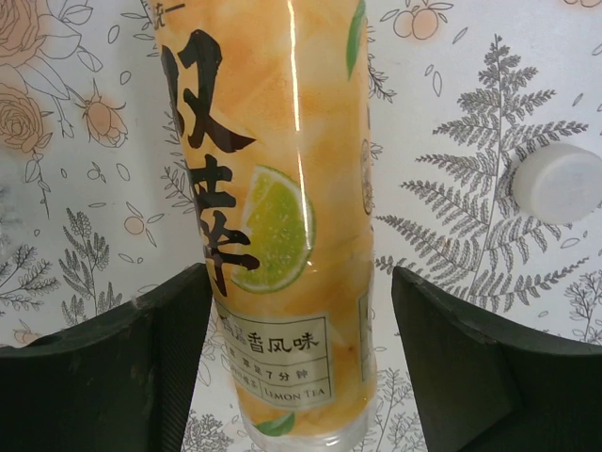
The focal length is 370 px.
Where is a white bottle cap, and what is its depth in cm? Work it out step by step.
Position in the image: (557, 182)
Endpoints: (556, 142), (556, 224)
Size in the image = 224 − 142 = 82 px
Physical size ≈ 3.5 cm
Depth = focal length × physical size / size in the image = 370 × 3.5 / 82 = 15.8 cm
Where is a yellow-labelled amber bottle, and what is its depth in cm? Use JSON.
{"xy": [282, 235], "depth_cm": 10.7}
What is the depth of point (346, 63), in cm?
9.7
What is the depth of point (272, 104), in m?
0.094
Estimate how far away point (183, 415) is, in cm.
11.5
